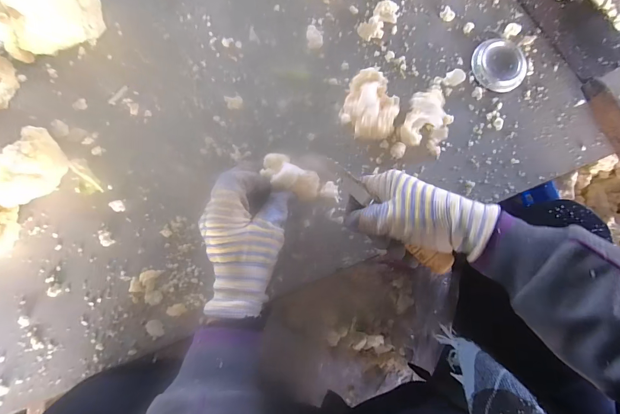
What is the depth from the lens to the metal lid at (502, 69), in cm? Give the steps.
Edge pixels: (471, 65), (527, 65)
Physical size across the line of sight ≈ 6.5 cm
Size in the image = 527 - 471 = 56 px
Focal length ≈ 340 px
Distance = focal length * physical size / size in the image = 340 * 6.5 / 56 = 39.5 cm
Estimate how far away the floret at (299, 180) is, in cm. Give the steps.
Edge pixels: (263, 158), (336, 200)
Physical size across the line of sight ≈ 8.3 cm
Size in the image = sqrt((336 - 263)^2 + (200 - 158)^2) = 84 px
Distance = focal length * physical size / size in the image = 340 * 8.3 / 84 = 33.6 cm
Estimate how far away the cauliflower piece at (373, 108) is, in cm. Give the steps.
Edge pixels: (369, 68), (369, 140)
Physical size across the line of sight ≈ 7.5 cm
Size in the image = 140 - 68 = 72 px
Distance = focal length * physical size / size in the image = 340 * 7.5 / 72 = 35.4 cm
